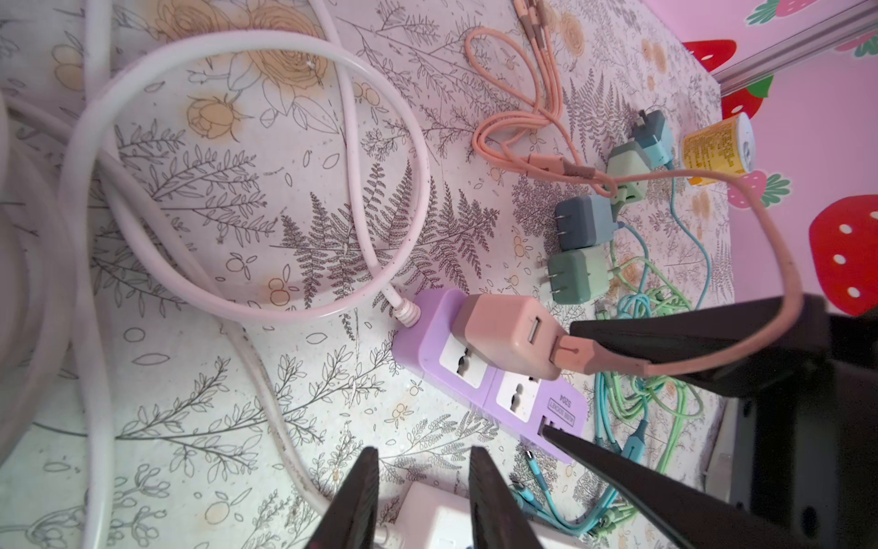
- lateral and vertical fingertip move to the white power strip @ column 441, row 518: Right: 1.0 cm; down: 9.1 cm
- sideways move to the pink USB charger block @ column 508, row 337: Right: 3.8 cm
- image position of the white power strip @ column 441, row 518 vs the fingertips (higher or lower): Lower
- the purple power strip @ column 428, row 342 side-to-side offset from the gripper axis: Right: 0.3 cm
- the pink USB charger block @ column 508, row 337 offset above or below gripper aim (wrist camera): Up: 0.7 cm
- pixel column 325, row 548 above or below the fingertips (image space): Below
